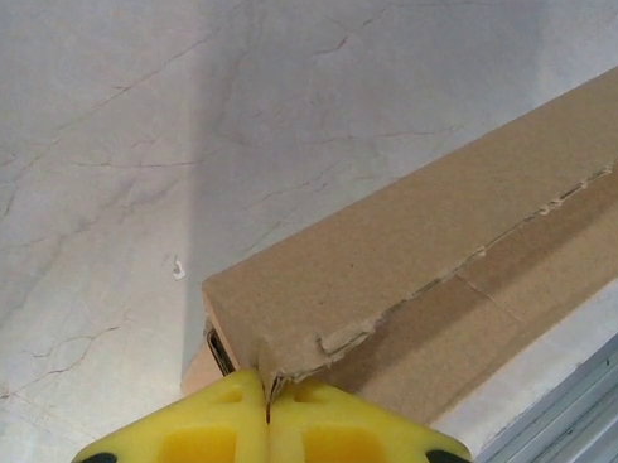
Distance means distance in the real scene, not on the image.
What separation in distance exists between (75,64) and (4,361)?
138 millimetres

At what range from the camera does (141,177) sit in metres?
0.230

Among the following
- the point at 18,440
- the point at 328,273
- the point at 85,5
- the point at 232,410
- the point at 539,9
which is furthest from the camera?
the point at 539,9

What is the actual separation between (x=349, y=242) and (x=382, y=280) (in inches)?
0.57

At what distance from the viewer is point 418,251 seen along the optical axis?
0.108m

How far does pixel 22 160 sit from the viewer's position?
21.1 centimetres

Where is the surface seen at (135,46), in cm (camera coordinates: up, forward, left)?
(9.3, 23.8, 8.7)

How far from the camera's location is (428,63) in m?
0.305

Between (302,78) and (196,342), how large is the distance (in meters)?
0.150

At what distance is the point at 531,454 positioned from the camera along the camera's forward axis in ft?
0.954

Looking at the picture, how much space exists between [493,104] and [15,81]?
27.3 centimetres

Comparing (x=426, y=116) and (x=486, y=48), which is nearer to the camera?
(x=426, y=116)

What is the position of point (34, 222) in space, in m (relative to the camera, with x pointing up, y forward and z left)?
(0.004, 0.209, 0.122)

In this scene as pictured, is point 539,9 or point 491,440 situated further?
point 539,9

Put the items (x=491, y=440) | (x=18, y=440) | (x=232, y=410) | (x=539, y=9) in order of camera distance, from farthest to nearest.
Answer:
1. (x=539, y=9)
2. (x=491, y=440)
3. (x=18, y=440)
4. (x=232, y=410)

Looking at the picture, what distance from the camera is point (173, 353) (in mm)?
225

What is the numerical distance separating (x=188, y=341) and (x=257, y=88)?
0.134 meters

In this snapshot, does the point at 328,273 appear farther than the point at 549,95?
No

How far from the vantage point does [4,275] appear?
0.202 m

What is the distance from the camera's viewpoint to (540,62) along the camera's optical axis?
34.2cm

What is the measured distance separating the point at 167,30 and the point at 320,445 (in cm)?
23.1

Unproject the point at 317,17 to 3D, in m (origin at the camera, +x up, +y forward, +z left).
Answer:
(0.123, 0.281, -0.005)

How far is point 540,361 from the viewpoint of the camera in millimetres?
303
